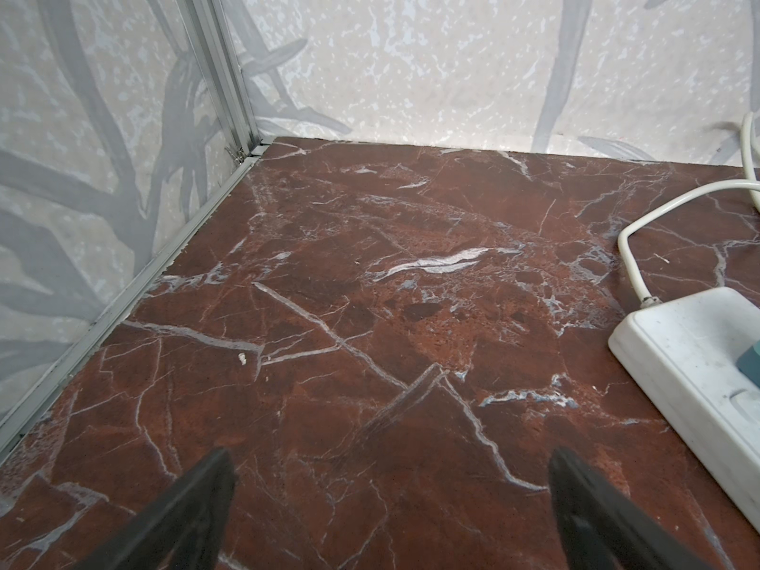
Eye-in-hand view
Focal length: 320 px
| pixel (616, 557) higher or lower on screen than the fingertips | lower |
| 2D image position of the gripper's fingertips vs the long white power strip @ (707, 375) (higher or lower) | lower |
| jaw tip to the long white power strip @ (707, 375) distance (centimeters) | 17.8 |
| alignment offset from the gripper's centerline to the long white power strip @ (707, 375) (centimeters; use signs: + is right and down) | (16.4, 2.6) |
